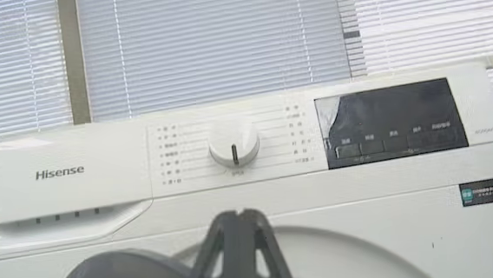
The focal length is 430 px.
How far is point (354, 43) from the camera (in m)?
1.384
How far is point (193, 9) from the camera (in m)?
1.401
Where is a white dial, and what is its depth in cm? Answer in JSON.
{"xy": [233, 146], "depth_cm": 44.0}
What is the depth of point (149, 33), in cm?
139.4
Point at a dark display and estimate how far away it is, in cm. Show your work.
Pixel: (390, 122)
Edges: (325, 134), (458, 111)
Span in pixels = sqrt((458 - 325)**2 + (134 - 111)**2) = 135 px
Real span ~ 14.3 cm
Depth = focal length * real span / span in pixels = 430 * 14.3 / 135 = 45.5 cm
